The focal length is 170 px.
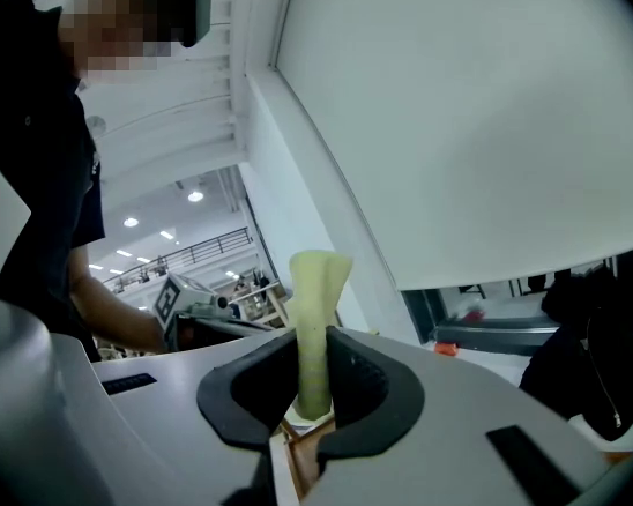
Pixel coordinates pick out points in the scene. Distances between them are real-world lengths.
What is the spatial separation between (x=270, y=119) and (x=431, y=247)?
1.065 metres

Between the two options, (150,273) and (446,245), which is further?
(150,273)

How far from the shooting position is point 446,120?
1.105ft

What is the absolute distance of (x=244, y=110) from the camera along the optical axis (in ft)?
4.394

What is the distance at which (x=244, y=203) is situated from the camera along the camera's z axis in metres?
6.220

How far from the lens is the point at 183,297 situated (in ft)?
0.649

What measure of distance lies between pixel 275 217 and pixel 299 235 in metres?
0.582

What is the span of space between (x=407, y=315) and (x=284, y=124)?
121.4cm

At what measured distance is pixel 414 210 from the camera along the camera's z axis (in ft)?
1.856

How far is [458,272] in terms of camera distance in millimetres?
481

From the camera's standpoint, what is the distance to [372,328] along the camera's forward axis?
73.7 centimetres

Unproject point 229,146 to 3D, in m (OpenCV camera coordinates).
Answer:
(-1.095, -1.334, 1.831)

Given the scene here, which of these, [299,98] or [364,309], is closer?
[364,309]

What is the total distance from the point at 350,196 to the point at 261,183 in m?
1.178

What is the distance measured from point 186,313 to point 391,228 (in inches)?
28.53

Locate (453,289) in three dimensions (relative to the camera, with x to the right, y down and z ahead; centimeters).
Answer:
(85.7, 23.7, 93.3)

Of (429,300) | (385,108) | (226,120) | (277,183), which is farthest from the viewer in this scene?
(226,120)

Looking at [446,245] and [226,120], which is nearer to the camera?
[446,245]

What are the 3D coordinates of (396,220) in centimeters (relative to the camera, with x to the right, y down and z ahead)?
(32.0, -12.9, 65.4)

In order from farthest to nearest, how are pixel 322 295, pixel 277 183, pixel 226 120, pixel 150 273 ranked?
pixel 150 273 > pixel 226 120 > pixel 277 183 > pixel 322 295

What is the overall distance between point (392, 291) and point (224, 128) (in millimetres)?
2366

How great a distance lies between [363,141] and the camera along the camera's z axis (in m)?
0.638

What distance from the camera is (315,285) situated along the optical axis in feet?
0.327
